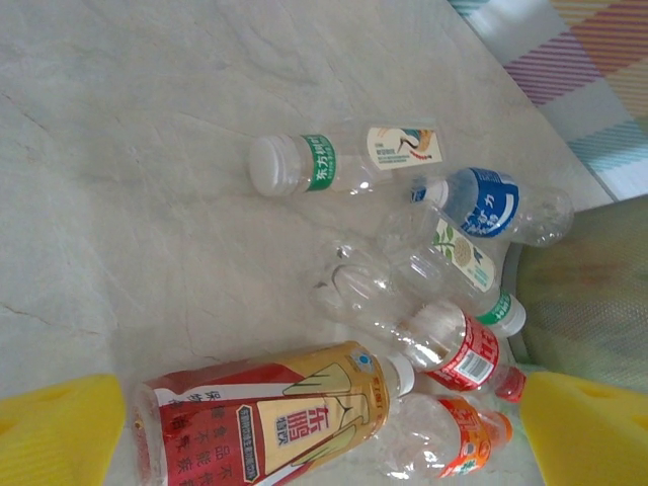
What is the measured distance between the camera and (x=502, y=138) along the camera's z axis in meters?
0.49

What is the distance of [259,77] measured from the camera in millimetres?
308

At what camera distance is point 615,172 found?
0.63 metres

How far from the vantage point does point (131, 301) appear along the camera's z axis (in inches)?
9.23

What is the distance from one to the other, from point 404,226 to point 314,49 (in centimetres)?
17.2

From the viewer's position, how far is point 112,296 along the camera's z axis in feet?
0.75

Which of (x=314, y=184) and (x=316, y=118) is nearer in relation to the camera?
(x=314, y=184)

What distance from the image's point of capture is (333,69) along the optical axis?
0.35 meters

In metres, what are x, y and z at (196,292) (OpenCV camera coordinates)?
(-0.078, 0.031, 0.256)

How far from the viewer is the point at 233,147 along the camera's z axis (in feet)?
0.94

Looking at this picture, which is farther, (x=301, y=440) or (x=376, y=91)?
(x=376, y=91)

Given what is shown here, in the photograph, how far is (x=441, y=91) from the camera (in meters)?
0.44

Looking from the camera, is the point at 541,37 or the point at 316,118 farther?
the point at 541,37

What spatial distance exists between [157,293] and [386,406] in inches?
6.21

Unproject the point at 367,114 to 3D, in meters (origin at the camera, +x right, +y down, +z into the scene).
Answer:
(0.045, -0.119, 0.367)

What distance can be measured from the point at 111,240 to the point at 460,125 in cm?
37.5

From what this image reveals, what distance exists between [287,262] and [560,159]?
1.580 feet

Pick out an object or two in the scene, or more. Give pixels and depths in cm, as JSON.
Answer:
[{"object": "red-label bottle", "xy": [461, 349], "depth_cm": 29.9}, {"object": "blue-label bottle", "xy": [486, 203], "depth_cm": 35.5}, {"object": "biggest bottle", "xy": [274, 415], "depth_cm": 20.3}, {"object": "white-cap bottle", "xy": [315, 163], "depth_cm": 26.4}, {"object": "orange-label bottle", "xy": [456, 436], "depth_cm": 28.7}]
